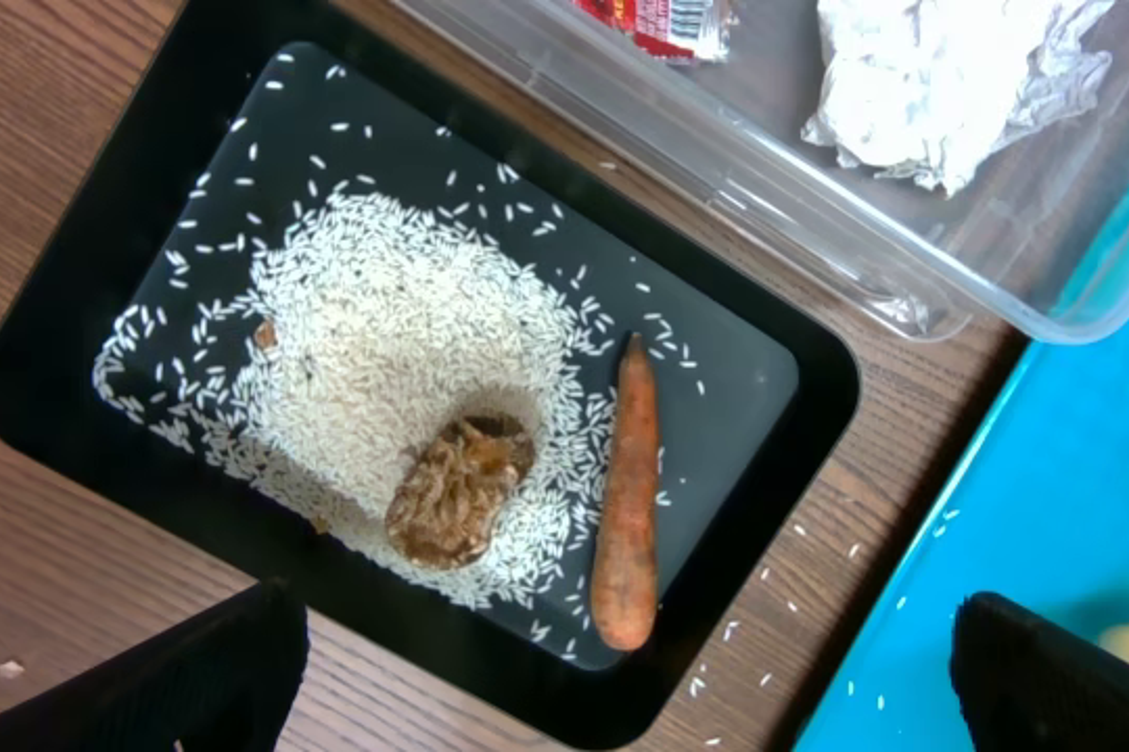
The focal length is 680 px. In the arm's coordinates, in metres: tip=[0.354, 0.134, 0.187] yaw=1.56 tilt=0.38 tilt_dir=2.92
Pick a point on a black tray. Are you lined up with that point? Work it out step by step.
Black tray: pixel (594, 709)
Spot straight below the gripper: (591, 419)
Gap right in the picture ≈ 0.002 m
Gap up in the picture ≈ -0.117 m
Picture right, in the arm's axes = (cos(yaw), sin(yaw)) = (cos(1.56), sin(1.56)) = (0.011, 1.000)
Picture up, in the arm's axes = (-sin(yaw), cos(yaw)) = (-1.000, 0.011)
Move = gap right * picture right + gap up * picture up = 0.002 * (0.011, 1.000) + (-0.117) * (-1.000, 0.011) = (0.117, 0.001) m
New position = tip + move = (0.354, 0.134) + (0.117, 0.001) = (0.471, 0.135) m
Length of the move = sqrt(0.117^2 + 0.001^2) = 0.117 m
Lined up (within 0.02 m)? 0.117 >= 0.02, so no
